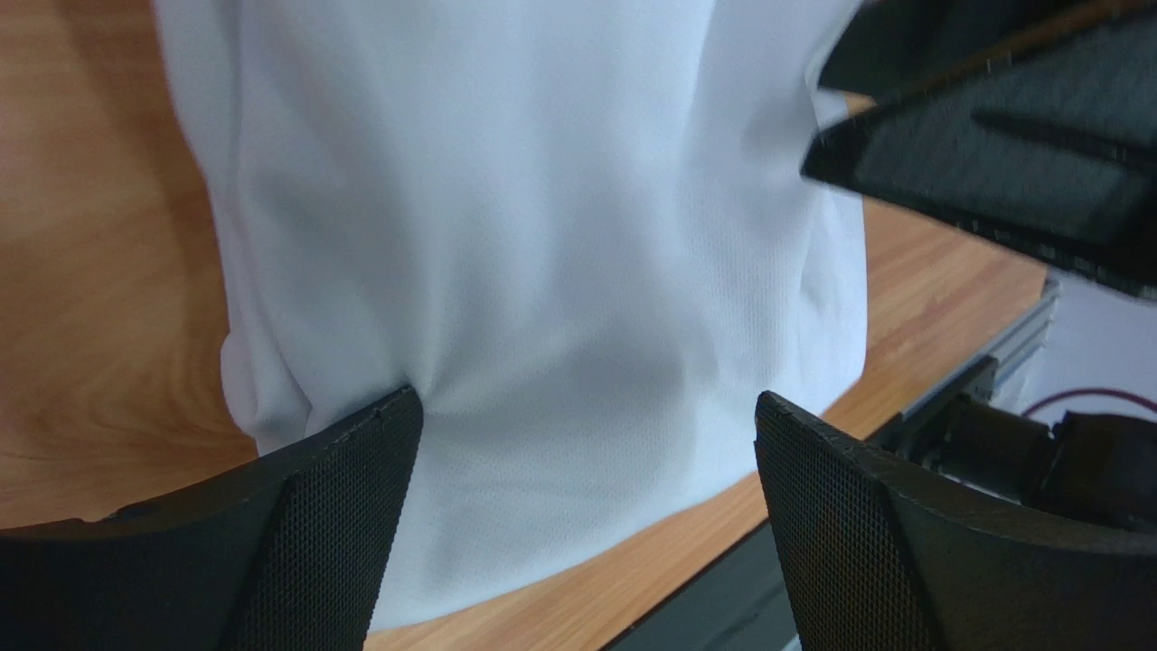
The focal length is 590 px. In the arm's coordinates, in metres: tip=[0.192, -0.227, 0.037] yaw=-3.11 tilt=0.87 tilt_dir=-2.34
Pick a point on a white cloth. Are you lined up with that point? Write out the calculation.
White cloth: pixel (528, 231)
Going straight down, the gripper lands at: (547, 387)
Gap right in the image ≈ -0.005 m
Gap up in the image ≈ 0.043 m
Image right, in the arm's axes = (cos(yaw), sin(yaw)) = (cos(-3.11), sin(-3.11)) = (-1.000, -0.032)
Image up, in the arm's axes = (-sin(yaw), cos(yaw)) = (0.032, -1.000)
Move = gap right × image right + gap up × image up = -0.005 × (-1.000, -0.032) + 0.043 × (0.032, -1.000) = (0.006, -0.043) m
New position = tip + move = (0.192, -0.227) + (0.006, -0.043) = (0.198, -0.270) m
Distance to move = √(0.006² + (-0.043)²) = 0.043 m
Lined up (within 0.02 m)? 0.043 ≥ 0.02, so no
